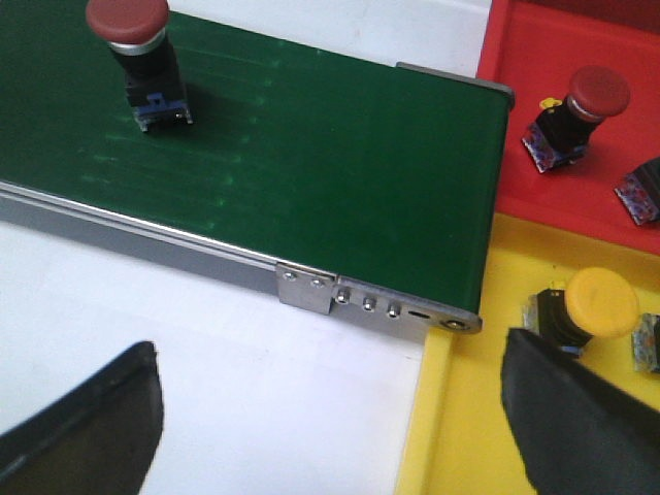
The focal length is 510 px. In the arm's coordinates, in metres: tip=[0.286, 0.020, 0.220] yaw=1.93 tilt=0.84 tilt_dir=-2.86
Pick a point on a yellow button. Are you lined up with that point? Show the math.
Yellow button: at (601, 299)
Going straight down, the gripper lands at: (314, 451)
Offset right in the image ≈ 0.147 m
Offset up in the image ≈ 0.065 m
Image right, in the arm's axes = (cos(yaw), sin(yaw)) = (cos(1.93), sin(1.93)) = (-0.352, 0.936)
Image up, in the arm's axes = (-sin(yaw), cos(yaw)) = (-0.936, -0.352)
Move = offset right * image right + offset up * image up = 0.147 * (-0.352, 0.936) + 0.065 * (-0.936, -0.352) = (-0.113, 0.115) m
Goal = tip + move = (0.286, 0.020) + (-0.113, 0.115) = (0.173, 0.135) m
Length of the move = sqrt((-0.113)^2 + 0.115^2) = 0.161 m
Lined up (within 0.02 m)? 0.161 >= 0.02, so no
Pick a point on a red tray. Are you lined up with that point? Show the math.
Red tray: at (539, 40)
Going straight down, the gripper lands at: (314, 451)
Offset right in the image ≈ 0.193 m
Offset up in the image ≈ 0.318 m
Image right, in the arm's axes = (cos(yaw), sin(yaw)) = (cos(1.93), sin(1.93)) = (-0.352, 0.936)
Image up, in the arm's axes = (-sin(yaw), cos(yaw)) = (-0.936, -0.352)
Move = offset right * image right + offset up * image up = 0.193 * (-0.352, 0.936) + 0.318 * (-0.936, -0.352) = (-0.366, 0.069) m
Goal = tip + move = (0.286, 0.020) + (-0.366, 0.069) = (-0.080, 0.089) m
Length of the move = sqrt((-0.366)^2 + 0.069^2) = 0.372 m
Lined up (within 0.02 m)? 0.372 >= 0.02, so no
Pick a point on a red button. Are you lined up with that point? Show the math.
Red button: at (122, 21)
Going straight down, the gripper lands at: (314, 451)
Offset right in the image ≈ -0.091 m
Offset up in the image ≈ 0.171 m
Image right, in the arm's axes = (cos(yaw), sin(yaw)) = (cos(1.93), sin(1.93)) = (-0.352, 0.936)
Image up, in the arm's axes = (-sin(yaw), cos(yaw)) = (-0.936, -0.352)
Move = offset right * image right + offset up * image up = -0.091 * (-0.352, 0.936) + 0.171 * (-0.936, -0.352) = (-0.128, -0.145) m
Goal = tip + move = (0.286, 0.020) + (-0.128, -0.145) = (0.158, -0.125) m
Length of the move = sqrt((-0.128)^2 + (-0.145)^2) = 0.193 m
Lined up (within 0.02 m)? 0.193 >= 0.02, so no
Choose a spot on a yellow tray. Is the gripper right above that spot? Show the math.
Yellow tray: at (461, 451)
Going straight down, the gripper lands at: (314, 451)
Offset right in the image ≈ 0.087 m
Offset up in the image ≈ -0.001 m
Image right, in the arm's axes = (cos(yaw), sin(yaw)) = (cos(1.93), sin(1.93)) = (-0.352, 0.936)
Image up, in the arm's axes = (-sin(yaw), cos(yaw)) = (-0.936, -0.352)
Move = offset right * image right + offset up * image up = 0.087 * (-0.352, 0.936) + (-0.001) * (-0.936, -0.352) = (-0.030, 0.082) m
Goal = tip + move = (0.286, 0.020) + (-0.030, 0.082) = (0.256, 0.102) m
Length of the move = sqrt((-0.030)^2 + 0.082^2) = 0.087 m
Lined up (within 0.02 m)? 0.087 >= 0.02, so no
